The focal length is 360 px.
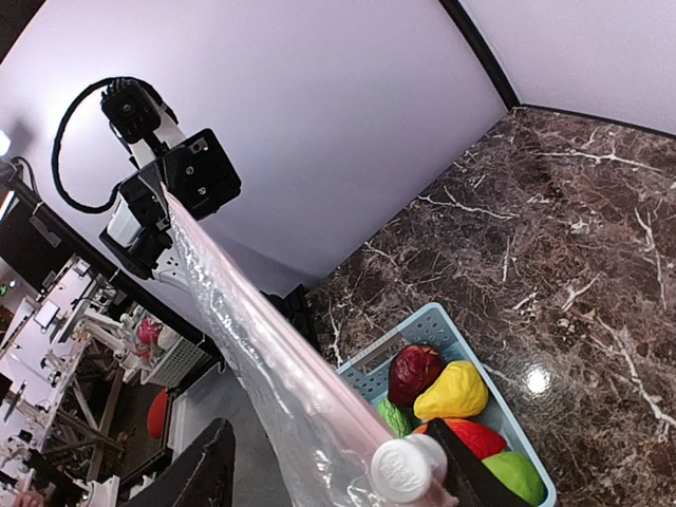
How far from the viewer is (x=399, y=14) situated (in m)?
0.677

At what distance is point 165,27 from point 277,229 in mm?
515

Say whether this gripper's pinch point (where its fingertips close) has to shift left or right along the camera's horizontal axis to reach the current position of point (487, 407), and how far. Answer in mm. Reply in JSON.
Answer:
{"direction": "right", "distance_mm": 184}

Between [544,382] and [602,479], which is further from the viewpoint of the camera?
[544,382]

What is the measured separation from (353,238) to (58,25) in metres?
0.858

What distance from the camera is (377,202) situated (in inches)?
33.24

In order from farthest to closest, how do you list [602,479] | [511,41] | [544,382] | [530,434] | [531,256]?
1. [511,41]
2. [531,256]
3. [544,382]
4. [530,434]
5. [602,479]

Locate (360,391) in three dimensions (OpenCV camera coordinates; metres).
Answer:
(0.047, 0.197, 0.494)

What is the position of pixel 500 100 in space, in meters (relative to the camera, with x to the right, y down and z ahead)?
(0.444, -0.396, 0.806)

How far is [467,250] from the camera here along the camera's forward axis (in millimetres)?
584

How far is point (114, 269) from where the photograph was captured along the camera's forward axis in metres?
0.761

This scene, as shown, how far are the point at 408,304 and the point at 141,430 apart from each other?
9.357 feet

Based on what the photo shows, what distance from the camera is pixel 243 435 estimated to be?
644 millimetres

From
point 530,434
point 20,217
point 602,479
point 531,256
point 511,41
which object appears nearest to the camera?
point 602,479

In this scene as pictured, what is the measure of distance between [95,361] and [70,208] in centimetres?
359.8

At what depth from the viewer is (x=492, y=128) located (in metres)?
0.766

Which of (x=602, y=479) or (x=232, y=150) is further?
(x=232, y=150)

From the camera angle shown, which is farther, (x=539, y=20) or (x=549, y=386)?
(x=539, y=20)

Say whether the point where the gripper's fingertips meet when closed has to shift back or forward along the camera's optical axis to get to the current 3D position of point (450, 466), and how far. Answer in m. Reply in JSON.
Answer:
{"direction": "back", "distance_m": 0.024}

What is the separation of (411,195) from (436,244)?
243mm

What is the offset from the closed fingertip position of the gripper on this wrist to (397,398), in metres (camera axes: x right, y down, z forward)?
(0.087, 0.129, 0.330)

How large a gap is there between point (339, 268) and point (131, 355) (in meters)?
0.759

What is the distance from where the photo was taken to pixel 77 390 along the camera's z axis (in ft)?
9.200

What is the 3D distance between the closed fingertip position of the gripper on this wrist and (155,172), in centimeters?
25.2

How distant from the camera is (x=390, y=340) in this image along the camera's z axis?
0.459 m

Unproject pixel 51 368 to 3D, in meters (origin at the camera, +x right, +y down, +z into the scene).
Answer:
(-2.860, 1.174, 2.850)

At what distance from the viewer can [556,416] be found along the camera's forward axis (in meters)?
0.312
